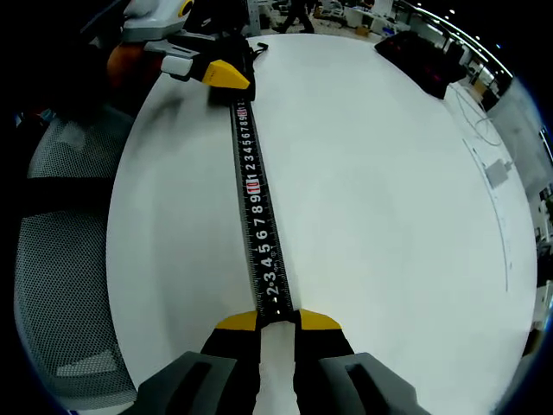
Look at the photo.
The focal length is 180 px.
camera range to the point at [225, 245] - 140 millimetres
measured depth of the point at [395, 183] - 151 millimetres
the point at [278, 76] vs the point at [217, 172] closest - the point at [217, 172]
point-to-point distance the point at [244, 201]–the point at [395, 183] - 142 millimetres
